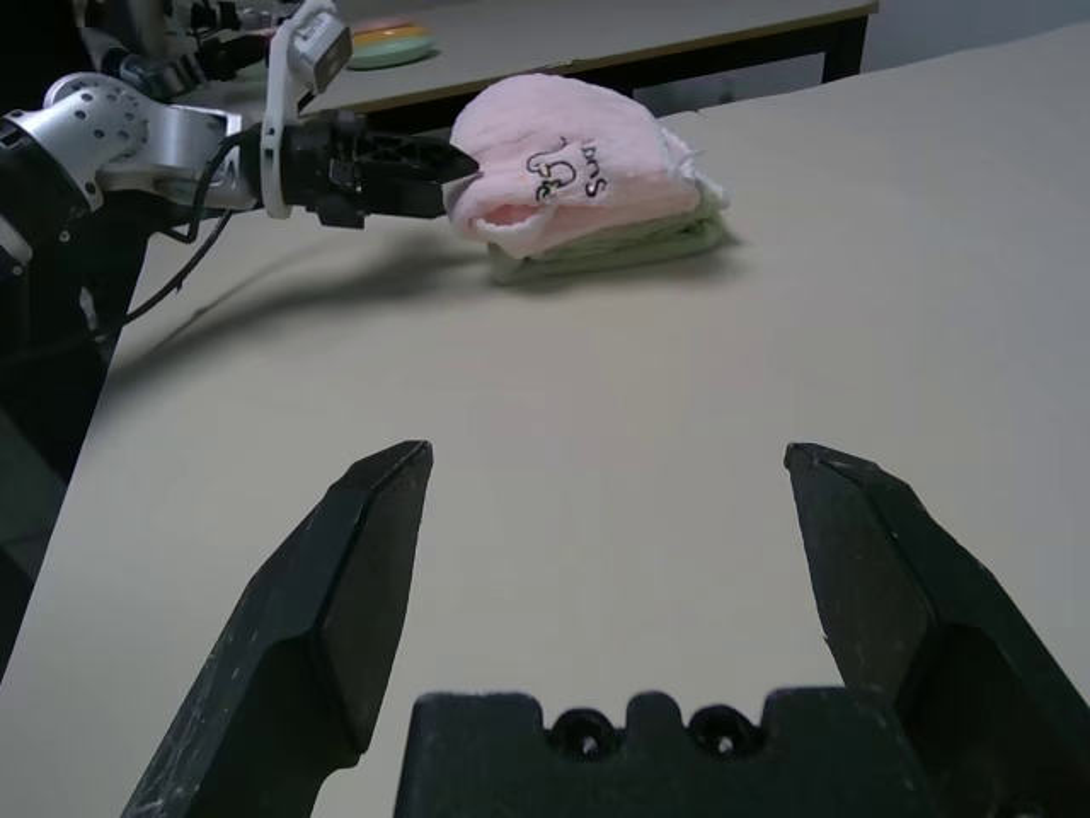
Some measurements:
- From this view, does the pink towel at (576, 161) appear narrower than 0.06 meters? True or false?
- false
- i want the green towel at (687, 234) where the pink towel at (576, 161) is. how far left/right, up/down and forward/back in camera terms?
- left: 0.084 meters, up: 0.032 meters and back: 0.059 meters
